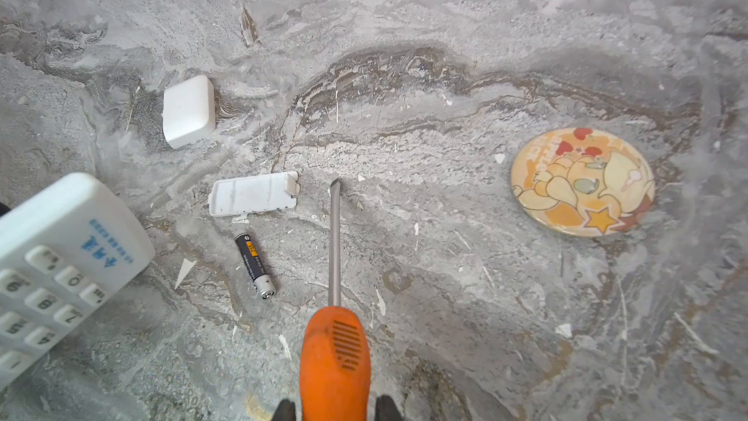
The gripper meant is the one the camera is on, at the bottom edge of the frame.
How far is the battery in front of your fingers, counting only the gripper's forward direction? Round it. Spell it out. Nine centimetres.
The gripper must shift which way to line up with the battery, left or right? Left.
